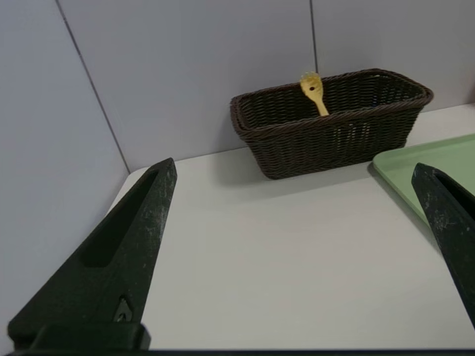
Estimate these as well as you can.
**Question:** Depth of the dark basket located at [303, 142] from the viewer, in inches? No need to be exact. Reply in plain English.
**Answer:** In camera coordinates, the dark basket located at [303, 142] has a depth of 18 inches.

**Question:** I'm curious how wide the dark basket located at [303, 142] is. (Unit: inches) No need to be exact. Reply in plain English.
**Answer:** Edge to edge, the dark basket located at [303, 142] spans 10 inches.

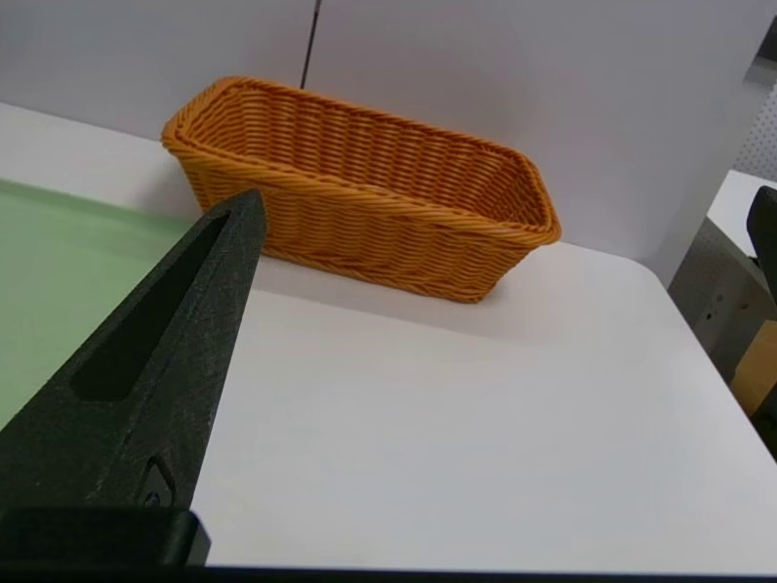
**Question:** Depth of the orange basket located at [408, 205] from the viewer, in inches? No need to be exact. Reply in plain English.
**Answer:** In camera coordinates, the orange basket located at [408, 205] has a depth of 17 inches.

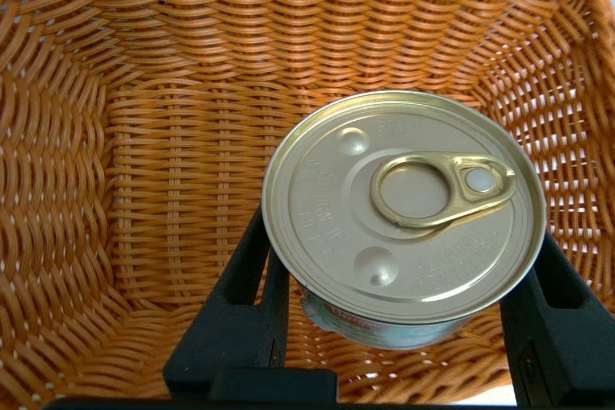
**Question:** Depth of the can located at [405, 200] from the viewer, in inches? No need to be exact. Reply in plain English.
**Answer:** In camera coordinates, the can located at [405, 200] has a depth of 4 inches.

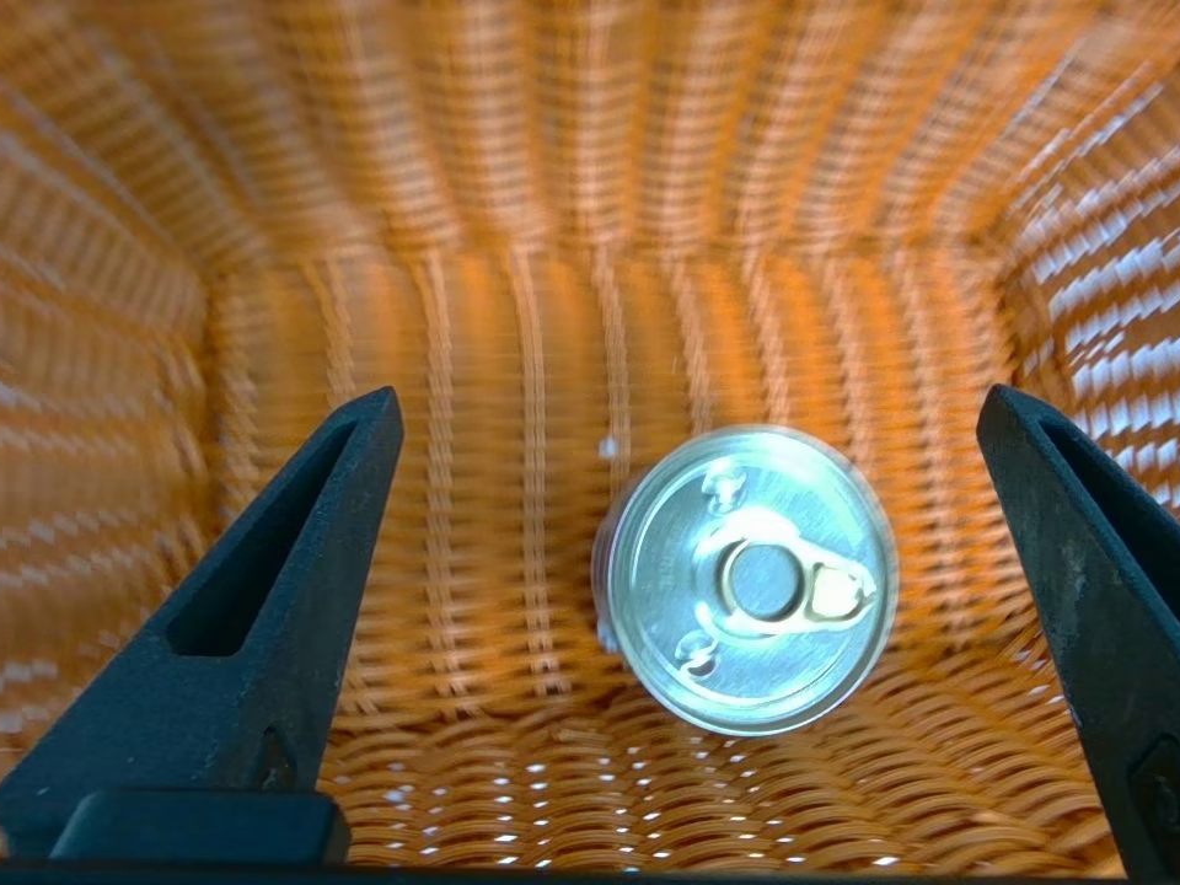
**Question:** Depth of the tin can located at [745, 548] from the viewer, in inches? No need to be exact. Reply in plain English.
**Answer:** In camera coordinates, the tin can located at [745, 548] has a depth of 7 inches.

